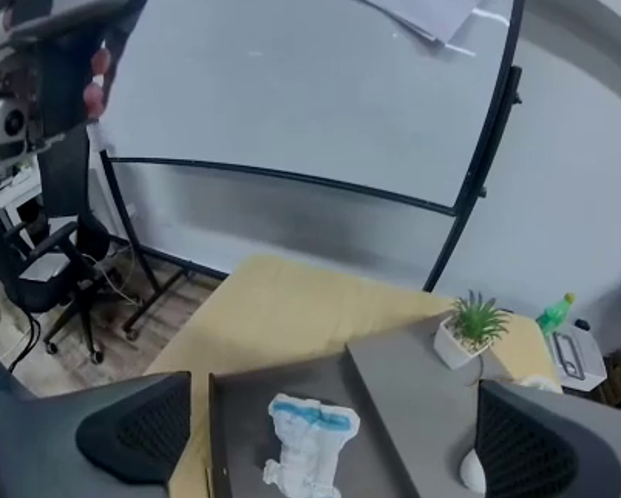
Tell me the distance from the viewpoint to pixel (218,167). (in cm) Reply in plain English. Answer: Estimated at 63.0 centimetres.
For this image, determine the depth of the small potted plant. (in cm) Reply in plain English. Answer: I'd estimate 20.0 centimetres.
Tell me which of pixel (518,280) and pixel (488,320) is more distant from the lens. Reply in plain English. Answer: Probably pixel (518,280).
